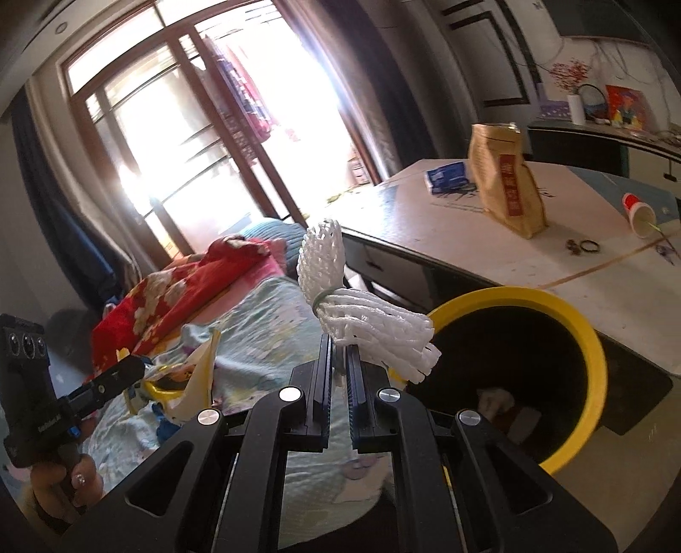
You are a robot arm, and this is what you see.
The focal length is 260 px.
<question>Camera distance of point (318, 289), in mm? Roughly is fine. Format: JSON</question>
<answer>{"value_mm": 160}</answer>
<question>How far away from the viewer does point (356, 383) sit, in mm? Roughly is fine. Format: JSON</question>
<answer>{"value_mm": 87}</answer>
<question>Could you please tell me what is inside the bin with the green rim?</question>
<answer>The bin's rim is actually yellow, and there seem to be a few pale, crumpled scraps inside.</answer>
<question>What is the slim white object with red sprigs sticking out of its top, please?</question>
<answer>It is a white vase holding red decorative sprigs.</answer>
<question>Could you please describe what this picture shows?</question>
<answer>A black gripper holds a piece of white foam netting in a living space with bedding, a table, a bin and bright windows.</answer>
